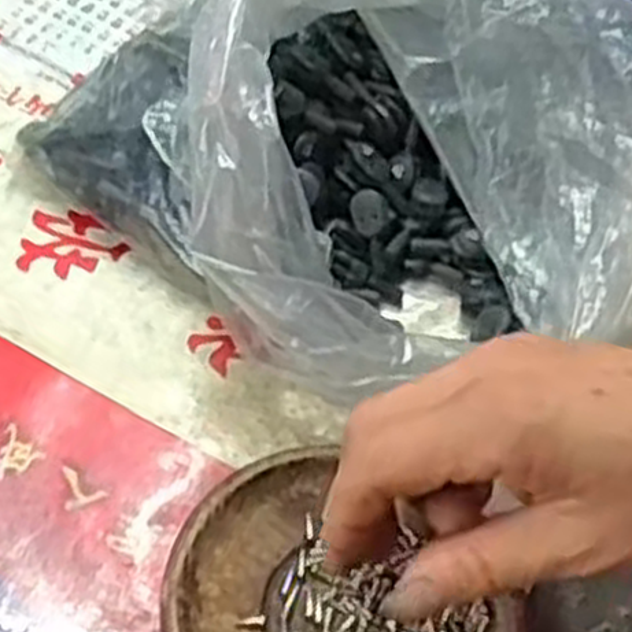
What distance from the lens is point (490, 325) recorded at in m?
0.421

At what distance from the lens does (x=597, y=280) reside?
0.392m

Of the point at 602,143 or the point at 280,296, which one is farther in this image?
the point at 602,143

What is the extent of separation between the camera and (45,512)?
15.26 inches

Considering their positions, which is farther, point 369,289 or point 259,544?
point 369,289

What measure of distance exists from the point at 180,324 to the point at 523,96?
0.538ft

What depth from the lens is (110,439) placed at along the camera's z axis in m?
0.404

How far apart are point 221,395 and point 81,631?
10.1cm

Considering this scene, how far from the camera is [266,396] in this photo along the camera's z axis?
0.418 meters

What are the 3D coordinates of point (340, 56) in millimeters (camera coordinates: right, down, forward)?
(11, -111, 459)

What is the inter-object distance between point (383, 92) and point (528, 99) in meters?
0.060

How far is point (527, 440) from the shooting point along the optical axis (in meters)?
0.293

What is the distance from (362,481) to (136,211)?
0.173m

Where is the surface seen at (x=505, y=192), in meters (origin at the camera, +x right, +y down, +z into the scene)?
(0.075, -0.049, 0.433)

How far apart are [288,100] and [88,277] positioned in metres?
0.110

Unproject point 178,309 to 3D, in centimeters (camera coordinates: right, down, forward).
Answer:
(-5.5, -0.3, 43.7)

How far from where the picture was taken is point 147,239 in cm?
43.4

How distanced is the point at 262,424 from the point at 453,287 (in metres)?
0.099

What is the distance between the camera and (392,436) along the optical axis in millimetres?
307

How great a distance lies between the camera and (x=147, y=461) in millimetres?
400
